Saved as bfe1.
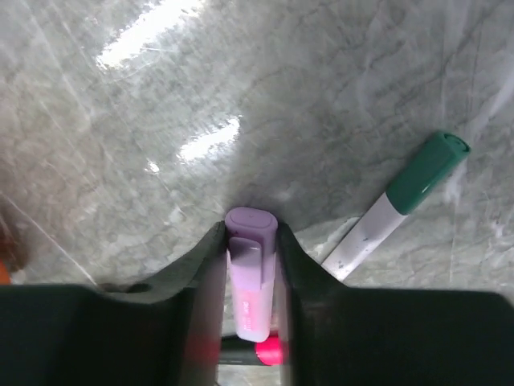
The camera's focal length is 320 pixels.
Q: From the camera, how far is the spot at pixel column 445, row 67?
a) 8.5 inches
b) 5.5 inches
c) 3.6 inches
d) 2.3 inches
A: c) 3.6 inches
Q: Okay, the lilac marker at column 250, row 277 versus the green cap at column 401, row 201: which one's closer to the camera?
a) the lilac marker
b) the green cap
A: b) the green cap
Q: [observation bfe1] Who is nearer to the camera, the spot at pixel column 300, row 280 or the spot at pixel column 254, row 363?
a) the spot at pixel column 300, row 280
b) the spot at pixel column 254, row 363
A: a) the spot at pixel column 300, row 280
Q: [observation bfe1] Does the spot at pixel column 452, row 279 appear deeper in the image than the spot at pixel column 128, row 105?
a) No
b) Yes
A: b) Yes
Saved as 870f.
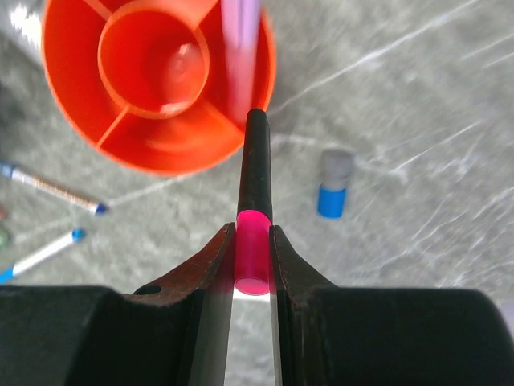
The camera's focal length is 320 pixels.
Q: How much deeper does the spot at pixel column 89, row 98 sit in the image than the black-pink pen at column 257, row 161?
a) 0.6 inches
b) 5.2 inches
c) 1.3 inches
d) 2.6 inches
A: d) 2.6 inches
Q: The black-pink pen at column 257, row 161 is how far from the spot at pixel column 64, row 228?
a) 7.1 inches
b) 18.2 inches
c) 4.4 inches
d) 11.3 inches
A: d) 11.3 inches
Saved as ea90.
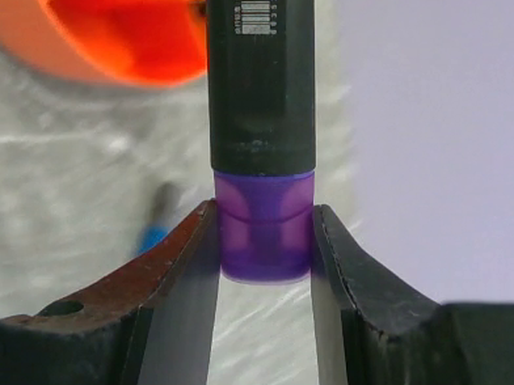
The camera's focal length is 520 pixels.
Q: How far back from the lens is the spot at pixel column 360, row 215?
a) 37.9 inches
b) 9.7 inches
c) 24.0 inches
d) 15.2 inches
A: c) 24.0 inches
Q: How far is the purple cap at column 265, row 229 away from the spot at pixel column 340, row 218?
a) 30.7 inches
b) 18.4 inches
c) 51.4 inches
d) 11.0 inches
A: b) 18.4 inches
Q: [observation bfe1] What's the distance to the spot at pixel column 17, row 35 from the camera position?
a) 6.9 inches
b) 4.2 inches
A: b) 4.2 inches
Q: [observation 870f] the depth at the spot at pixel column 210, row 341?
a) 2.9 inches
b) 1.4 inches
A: a) 2.9 inches
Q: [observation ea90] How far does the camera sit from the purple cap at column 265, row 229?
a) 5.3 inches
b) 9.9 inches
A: a) 5.3 inches
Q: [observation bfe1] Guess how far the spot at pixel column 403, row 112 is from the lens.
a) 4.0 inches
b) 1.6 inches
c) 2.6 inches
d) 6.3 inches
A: a) 4.0 inches
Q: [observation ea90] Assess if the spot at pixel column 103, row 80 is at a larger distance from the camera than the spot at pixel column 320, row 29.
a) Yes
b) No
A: b) No
